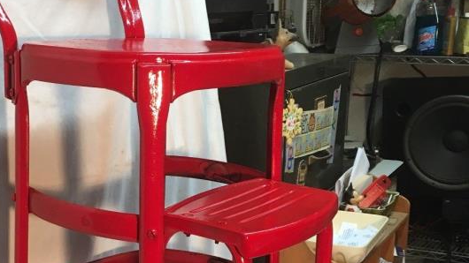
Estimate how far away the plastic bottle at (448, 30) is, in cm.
217.2
